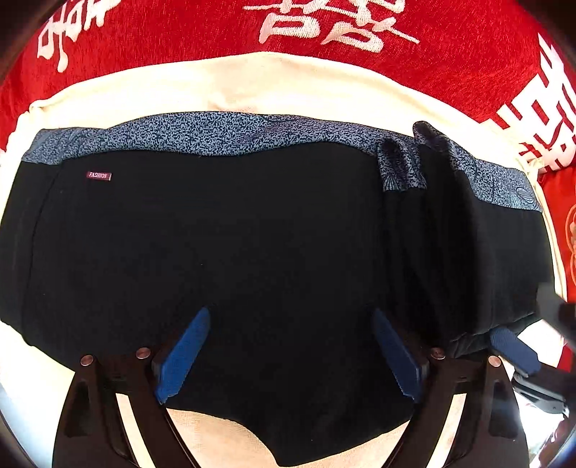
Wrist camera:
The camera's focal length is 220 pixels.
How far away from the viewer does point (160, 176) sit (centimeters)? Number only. 14.8
